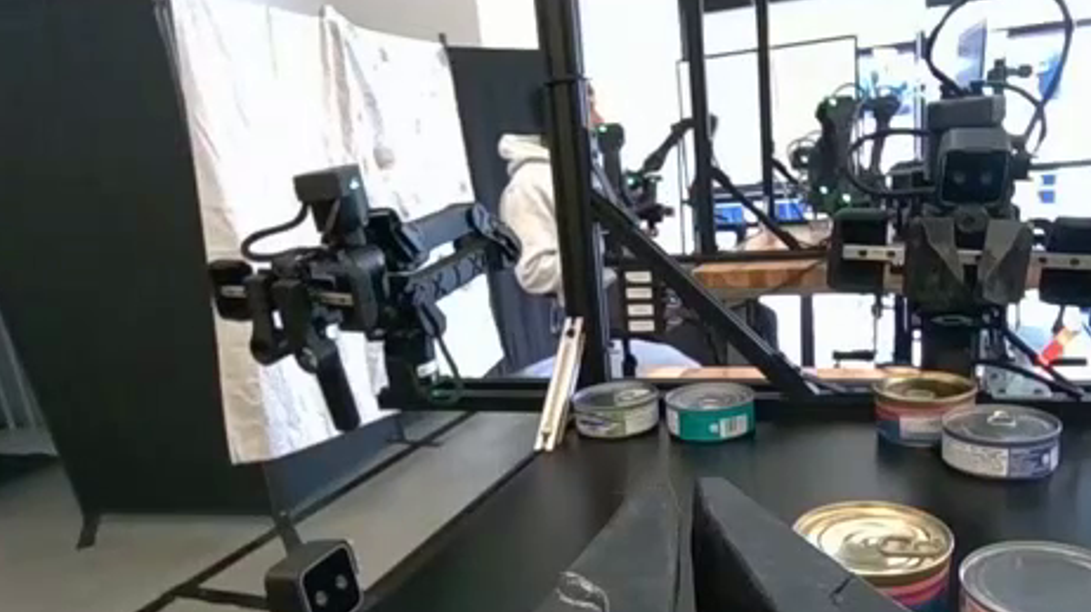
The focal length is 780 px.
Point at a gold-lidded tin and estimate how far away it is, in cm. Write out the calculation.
Pixel: (919, 395)
Edges: (877, 408), (962, 408)
Apparent size = 962 - 877 = 85 px
True size ≈ 7.0 cm
Distance from the camera = focal length × true size / apparent size = 780 × 7.0 / 85 = 64.2 cm
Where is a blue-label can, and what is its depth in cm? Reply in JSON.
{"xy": [997, 435], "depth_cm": 59.6}
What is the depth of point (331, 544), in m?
0.46
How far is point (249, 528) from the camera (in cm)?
299.0
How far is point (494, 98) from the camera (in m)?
3.50
